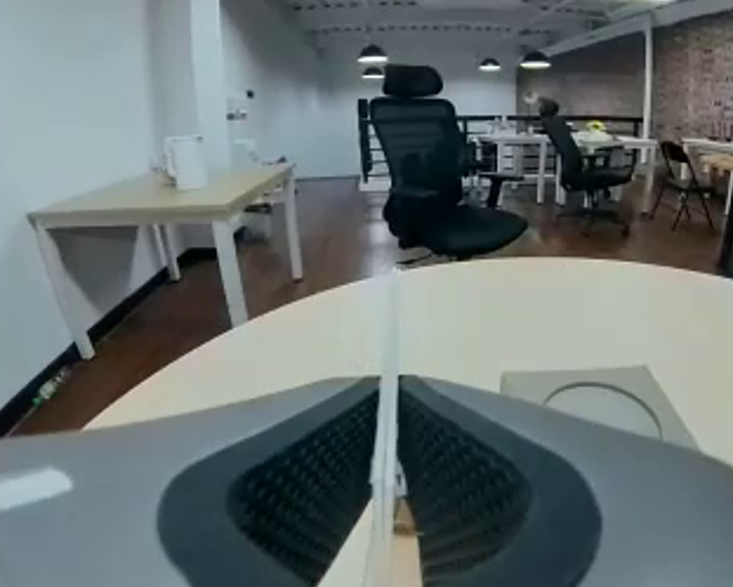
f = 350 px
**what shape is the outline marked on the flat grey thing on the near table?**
round, like a circle

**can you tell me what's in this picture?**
it's a wrist or gripper camera view over a pale curved table with a flat grey item on it, in an office-like room with black chairs, white-legged tables, hanging lamps and a brick wall.

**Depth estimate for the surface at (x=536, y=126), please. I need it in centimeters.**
397 cm

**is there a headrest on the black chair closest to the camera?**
yes, there is

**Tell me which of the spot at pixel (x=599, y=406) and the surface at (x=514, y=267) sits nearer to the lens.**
The spot at pixel (x=599, y=406)

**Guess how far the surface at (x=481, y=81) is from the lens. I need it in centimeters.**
482 cm

